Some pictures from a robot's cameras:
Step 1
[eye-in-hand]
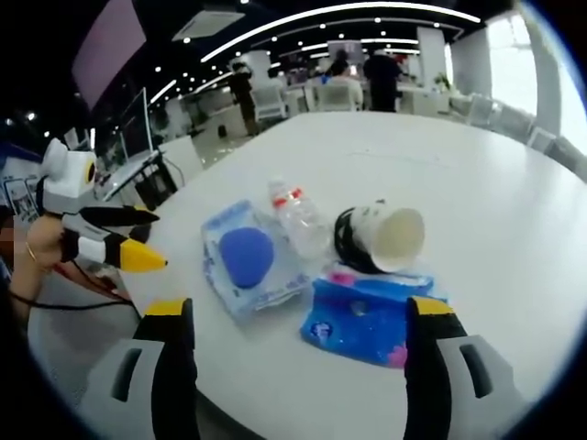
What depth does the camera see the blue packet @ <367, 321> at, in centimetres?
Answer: 15.6
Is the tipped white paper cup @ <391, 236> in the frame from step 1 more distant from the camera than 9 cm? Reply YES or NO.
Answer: YES
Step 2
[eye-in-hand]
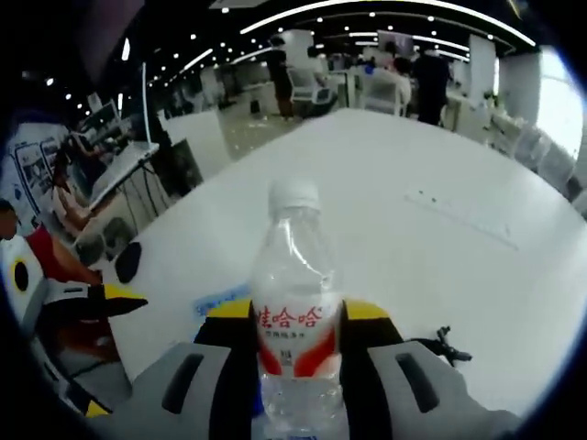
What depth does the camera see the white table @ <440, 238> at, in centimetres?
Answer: 25.1
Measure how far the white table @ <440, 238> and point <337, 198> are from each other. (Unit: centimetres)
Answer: 20.1
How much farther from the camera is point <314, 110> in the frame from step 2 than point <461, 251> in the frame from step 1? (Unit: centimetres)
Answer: 234.4
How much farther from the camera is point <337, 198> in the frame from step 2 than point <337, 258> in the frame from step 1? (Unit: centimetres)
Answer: 11.2
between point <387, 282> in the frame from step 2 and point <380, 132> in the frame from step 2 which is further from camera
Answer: point <380, 132> in the frame from step 2
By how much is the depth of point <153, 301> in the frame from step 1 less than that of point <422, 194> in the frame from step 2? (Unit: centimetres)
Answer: 10.2
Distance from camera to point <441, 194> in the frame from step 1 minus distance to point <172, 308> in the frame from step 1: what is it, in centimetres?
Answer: 21.5
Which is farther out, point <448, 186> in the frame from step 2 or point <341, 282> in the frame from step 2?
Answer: point <448, 186> in the frame from step 2
